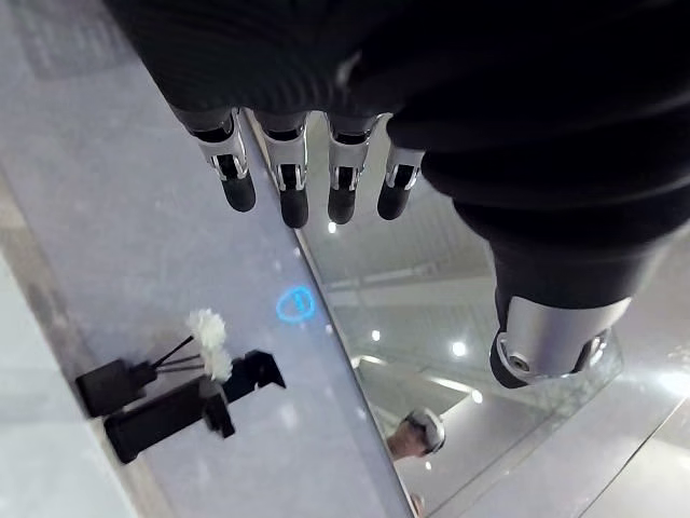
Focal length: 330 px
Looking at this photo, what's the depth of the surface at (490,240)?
6.3 cm
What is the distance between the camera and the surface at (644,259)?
4.9 cm
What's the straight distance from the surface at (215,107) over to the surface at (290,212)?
10.2 cm
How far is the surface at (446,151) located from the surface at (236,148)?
10.4 cm
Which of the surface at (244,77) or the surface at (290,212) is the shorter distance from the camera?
The surface at (244,77)
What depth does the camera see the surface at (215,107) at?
8.2 cm
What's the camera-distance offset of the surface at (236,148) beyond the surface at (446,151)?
7.5 cm
